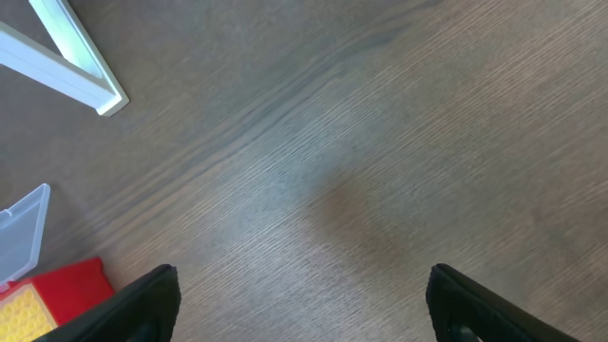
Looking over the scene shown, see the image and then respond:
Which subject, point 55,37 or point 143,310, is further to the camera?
point 55,37

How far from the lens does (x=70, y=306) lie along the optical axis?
226mm

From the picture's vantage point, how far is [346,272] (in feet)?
0.816

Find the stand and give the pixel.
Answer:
(66, 57)

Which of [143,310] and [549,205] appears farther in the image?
[549,205]

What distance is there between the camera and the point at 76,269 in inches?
9.78

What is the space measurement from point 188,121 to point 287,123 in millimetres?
87

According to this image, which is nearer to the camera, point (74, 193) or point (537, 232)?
point (537, 232)

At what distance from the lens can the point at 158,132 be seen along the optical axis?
0.893 ft

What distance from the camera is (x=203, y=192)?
0.871ft

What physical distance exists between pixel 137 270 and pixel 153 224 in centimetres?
4.3

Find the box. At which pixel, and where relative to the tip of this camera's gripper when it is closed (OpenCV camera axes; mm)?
(66, 286), offset (-178, 55, 133)

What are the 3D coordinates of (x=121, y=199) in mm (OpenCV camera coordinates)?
(-160, 23, 274)

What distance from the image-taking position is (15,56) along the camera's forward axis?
20.0 cm

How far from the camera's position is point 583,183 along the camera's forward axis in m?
0.229

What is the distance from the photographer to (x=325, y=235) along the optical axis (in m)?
0.252

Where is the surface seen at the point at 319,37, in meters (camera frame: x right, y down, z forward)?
(0.015, -0.113, 0.258)

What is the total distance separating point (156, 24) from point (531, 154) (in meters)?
0.329

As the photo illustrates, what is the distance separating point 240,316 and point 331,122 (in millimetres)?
177
